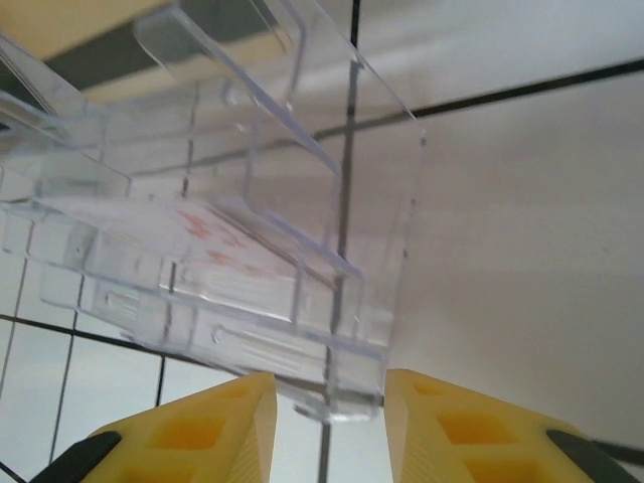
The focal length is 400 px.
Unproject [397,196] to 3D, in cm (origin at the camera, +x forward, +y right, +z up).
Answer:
(14.0, 2.7, 1.7)

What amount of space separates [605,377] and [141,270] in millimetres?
211

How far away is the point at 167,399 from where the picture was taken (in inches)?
7.54

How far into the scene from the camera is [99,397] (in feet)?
0.740

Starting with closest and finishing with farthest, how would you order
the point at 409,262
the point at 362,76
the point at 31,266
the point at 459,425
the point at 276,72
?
the point at 459,425, the point at 409,262, the point at 362,76, the point at 276,72, the point at 31,266

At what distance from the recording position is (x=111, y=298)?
235 mm

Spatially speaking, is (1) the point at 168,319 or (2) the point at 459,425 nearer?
(2) the point at 459,425

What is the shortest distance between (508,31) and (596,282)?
84 millimetres

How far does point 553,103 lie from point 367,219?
6.8cm

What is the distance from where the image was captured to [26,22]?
91mm

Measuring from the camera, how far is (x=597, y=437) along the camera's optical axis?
0.322ft

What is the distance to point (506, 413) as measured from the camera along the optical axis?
68 mm

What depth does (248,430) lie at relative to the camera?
0.066m

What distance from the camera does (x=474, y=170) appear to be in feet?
0.415

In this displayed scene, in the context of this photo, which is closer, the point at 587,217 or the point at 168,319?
the point at 587,217

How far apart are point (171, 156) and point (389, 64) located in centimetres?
12.6

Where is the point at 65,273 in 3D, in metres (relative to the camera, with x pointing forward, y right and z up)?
(0.275, -0.178, -0.019)

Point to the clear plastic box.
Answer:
[252,231]
